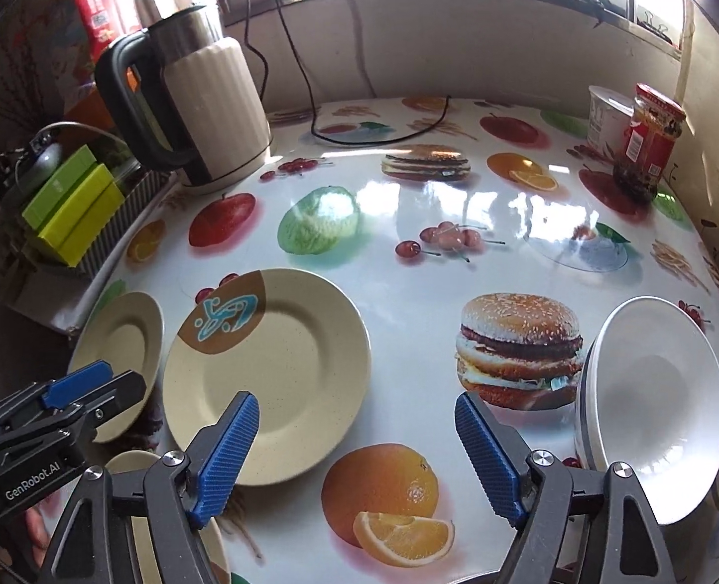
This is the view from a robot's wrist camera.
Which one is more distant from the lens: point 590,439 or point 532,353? point 532,353
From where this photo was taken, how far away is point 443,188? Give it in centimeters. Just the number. 27.1
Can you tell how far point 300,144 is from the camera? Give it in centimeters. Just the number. 37.0
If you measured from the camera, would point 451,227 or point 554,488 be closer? point 554,488
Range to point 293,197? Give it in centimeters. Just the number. 29.7
